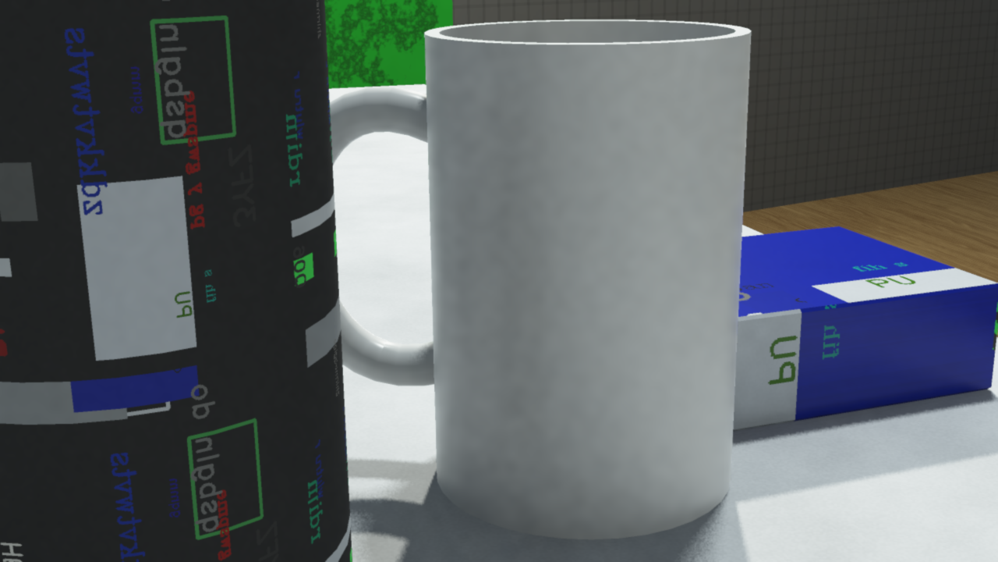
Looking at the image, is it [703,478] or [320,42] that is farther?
[703,478]

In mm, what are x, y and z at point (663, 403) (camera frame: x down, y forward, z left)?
(24, 241, -33)

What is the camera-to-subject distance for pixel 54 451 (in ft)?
0.499

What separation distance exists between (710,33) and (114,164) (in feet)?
0.510

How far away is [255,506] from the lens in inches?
6.50

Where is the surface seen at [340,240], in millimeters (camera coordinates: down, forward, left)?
(-16, 491, 65)

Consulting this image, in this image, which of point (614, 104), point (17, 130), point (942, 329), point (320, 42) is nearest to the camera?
point (17, 130)

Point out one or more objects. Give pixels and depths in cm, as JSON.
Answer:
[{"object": "mug", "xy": [575, 267], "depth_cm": 23.0}]

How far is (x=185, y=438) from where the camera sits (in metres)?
0.156

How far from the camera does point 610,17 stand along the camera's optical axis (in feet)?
13.095

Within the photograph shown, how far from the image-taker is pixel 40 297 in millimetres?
146

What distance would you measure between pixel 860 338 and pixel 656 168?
10.5cm

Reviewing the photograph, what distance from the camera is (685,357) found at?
0.790ft

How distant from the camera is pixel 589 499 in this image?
24.3cm

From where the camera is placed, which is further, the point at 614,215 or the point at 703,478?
the point at 703,478

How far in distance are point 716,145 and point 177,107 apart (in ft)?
0.392

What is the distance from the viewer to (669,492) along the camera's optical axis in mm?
247

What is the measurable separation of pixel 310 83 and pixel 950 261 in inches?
154.19
